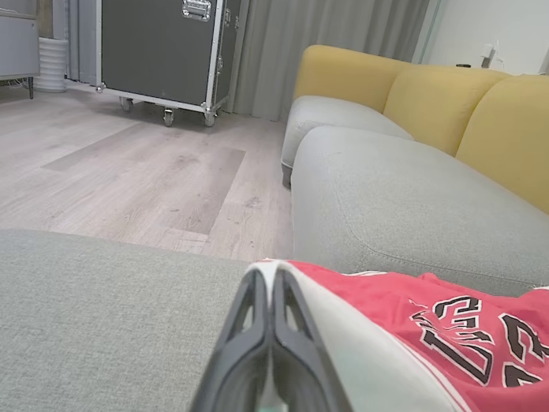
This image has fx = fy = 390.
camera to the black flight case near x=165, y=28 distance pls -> ~234 cm
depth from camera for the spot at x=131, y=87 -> ~245 cm
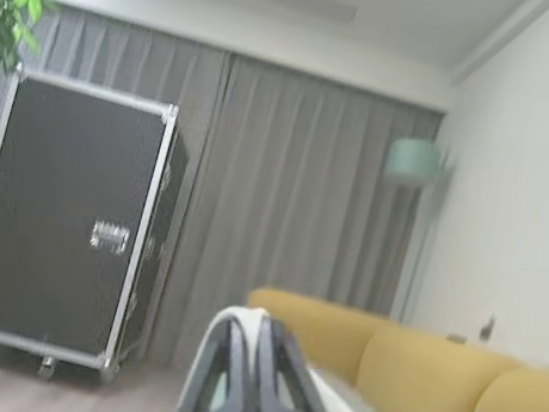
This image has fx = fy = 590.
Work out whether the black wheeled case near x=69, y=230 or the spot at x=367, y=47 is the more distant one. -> the spot at x=367, y=47
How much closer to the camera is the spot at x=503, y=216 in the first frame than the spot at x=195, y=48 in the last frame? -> 309 cm
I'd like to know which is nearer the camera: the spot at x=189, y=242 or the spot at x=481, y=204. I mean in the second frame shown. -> the spot at x=481, y=204
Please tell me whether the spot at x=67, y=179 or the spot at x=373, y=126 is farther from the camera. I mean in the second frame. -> the spot at x=373, y=126
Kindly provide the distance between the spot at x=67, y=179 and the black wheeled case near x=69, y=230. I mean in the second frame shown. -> ~21 cm
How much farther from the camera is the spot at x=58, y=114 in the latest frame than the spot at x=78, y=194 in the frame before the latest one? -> 120 cm
